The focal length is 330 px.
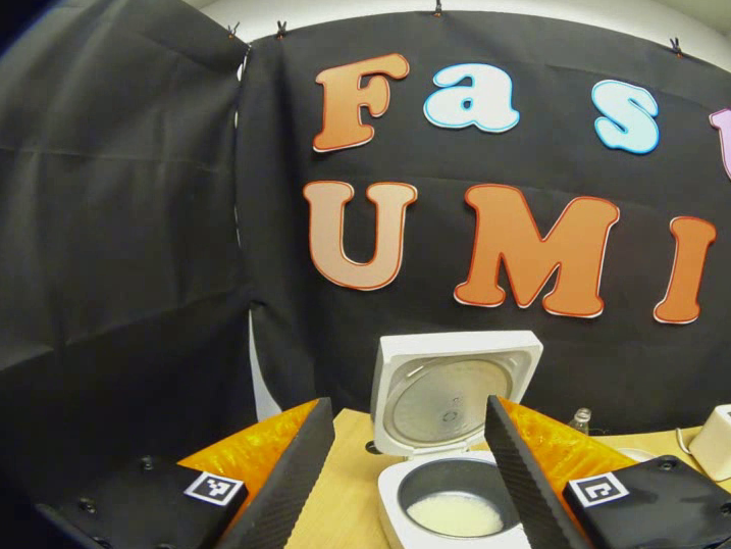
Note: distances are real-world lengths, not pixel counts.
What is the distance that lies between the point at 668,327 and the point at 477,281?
529mm

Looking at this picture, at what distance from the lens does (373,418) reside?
0.41 meters

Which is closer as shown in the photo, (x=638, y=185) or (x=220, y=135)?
(x=638, y=185)

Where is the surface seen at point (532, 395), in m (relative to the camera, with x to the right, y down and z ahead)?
(0.415, 0.354, 0.697)

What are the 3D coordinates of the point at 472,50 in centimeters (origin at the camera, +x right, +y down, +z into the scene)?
(25.9, -67.9, 63.8)

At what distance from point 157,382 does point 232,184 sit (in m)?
0.70

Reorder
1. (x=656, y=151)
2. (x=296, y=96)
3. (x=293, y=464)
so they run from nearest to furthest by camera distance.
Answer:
1. (x=293, y=464)
2. (x=656, y=151)
3. (x=296, y=96)

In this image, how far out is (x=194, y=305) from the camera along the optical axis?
78.5 cm

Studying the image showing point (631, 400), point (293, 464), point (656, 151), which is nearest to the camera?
point (293, 464)

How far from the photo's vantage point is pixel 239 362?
3.121 feet

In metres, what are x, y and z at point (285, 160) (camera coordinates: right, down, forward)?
(-0.254, -0.394, 0.934)

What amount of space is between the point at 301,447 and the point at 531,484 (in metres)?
0.08

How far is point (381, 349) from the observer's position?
37.4 centimetres

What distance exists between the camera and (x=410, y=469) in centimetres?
40.2

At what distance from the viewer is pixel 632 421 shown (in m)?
0.58

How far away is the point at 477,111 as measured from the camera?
66.5 cm

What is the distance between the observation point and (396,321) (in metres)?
0.85

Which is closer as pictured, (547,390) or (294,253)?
(547,390)

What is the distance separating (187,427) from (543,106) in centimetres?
129.4

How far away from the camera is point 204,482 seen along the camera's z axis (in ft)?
0.23

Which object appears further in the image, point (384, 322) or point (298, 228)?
point (298, 228)

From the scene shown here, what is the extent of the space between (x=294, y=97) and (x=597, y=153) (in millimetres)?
868

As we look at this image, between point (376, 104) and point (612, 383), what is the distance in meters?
1.03
